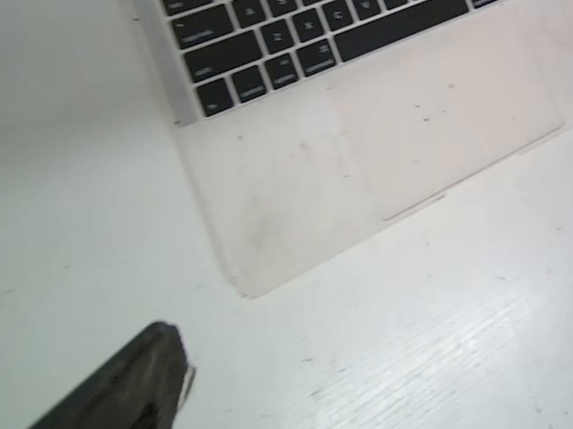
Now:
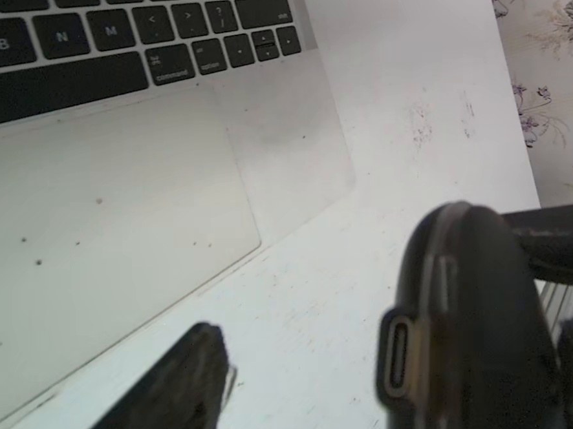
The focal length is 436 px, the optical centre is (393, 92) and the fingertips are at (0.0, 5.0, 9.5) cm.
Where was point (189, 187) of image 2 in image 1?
[504, 79]
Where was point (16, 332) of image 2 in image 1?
[422, 155]
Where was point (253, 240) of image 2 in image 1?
[556, 120]
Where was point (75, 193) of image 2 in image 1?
[438, 80]
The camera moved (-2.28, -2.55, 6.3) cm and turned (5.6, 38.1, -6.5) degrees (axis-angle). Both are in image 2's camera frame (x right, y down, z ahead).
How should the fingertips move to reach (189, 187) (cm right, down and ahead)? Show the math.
In image 1: (504, 79)
Lens distortion: small, but non-square pixels can throw off triangulation
Depth by eye ≈ 21.1 cm
Right of the camera ≈ -9.9 cm
Down from the camera ≈ 4.3 cm
From the fingertips = (right, down, depth) - fingertips = (-9.9, 4.3, 21.1) - (0.0, 5.0, 9.5) = (-9.9, -0.7, 11.6) cm
If I closed now, would that point be between the fingertips? no
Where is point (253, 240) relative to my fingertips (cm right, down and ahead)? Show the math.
In image 1: (556, 120)
Lens distortion: small, but non-square pixels can throw off triangulation
Depth by eye ≈ 23.5 cm
Right of the camera ≈ -7.6 cm
Down from the camera ≈ 7.4 cm
From the fingertips = (right, down, depth) - fingertips = (-7.6, 7.4, 23.5) - (0.0, 5.0, 9.5) = (-7.6, 2.4, 14.0) cm
If I closed now, would that point be between the fingertips? no
